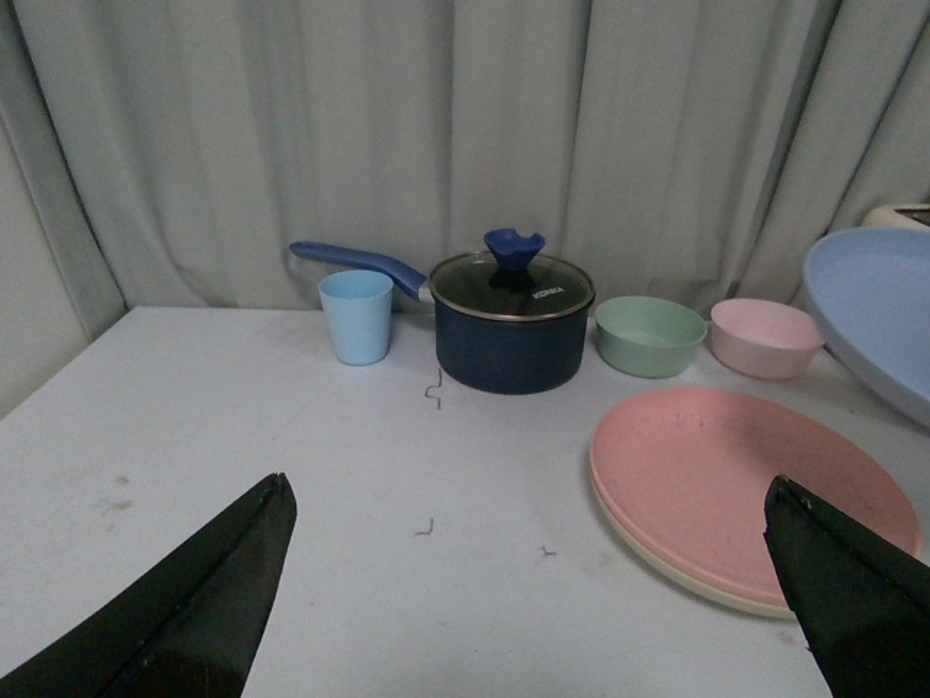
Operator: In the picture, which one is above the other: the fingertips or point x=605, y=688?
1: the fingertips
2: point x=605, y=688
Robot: 1
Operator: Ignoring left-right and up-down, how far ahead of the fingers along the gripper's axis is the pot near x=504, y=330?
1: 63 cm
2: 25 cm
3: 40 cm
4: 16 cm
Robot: 3
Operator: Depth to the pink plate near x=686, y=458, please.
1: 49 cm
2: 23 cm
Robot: 1
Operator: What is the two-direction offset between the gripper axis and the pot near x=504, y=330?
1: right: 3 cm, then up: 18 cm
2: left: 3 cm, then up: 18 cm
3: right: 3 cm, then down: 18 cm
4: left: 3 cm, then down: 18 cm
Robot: 3
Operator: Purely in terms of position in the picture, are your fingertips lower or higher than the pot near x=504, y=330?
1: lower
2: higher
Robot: 1
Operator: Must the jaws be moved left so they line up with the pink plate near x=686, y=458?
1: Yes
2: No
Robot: 2
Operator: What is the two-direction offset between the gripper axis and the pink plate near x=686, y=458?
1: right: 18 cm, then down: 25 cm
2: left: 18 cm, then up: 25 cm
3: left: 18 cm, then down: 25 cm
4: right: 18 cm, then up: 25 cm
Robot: 1
